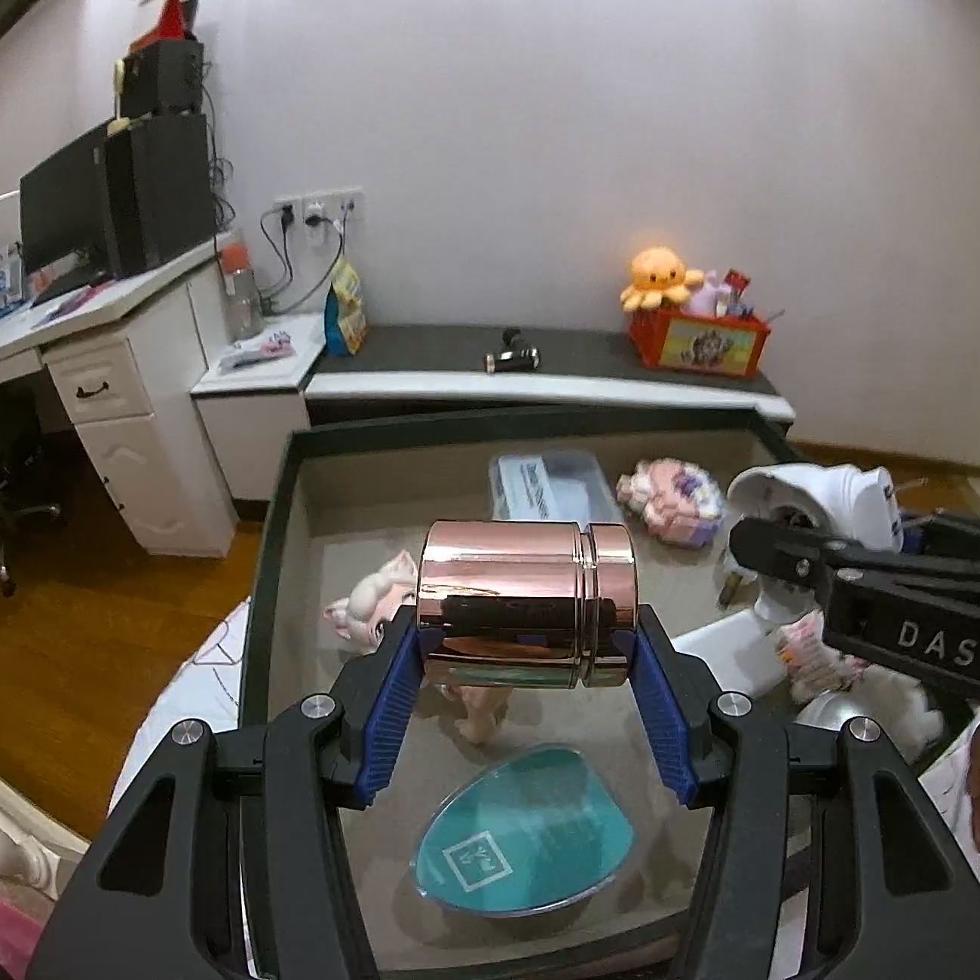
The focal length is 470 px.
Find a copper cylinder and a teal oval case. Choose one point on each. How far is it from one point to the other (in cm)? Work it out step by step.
Copper cylinder: pixel (521, 604), depth ≈ 9.9 cm
Teal oval case: pixel (533, 835), depth ≈ 11.2 cm
Gap across the image ≈ 7.9 cm
Depth gap = 11.2 − 9.9 = 1.3 cm
Distance = √(gap across the image² + depth gap²) = √(7.9² + 1.3²) = 8.0 cm
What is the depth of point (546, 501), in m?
0.225
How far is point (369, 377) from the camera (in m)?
0.979
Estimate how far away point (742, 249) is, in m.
1.081
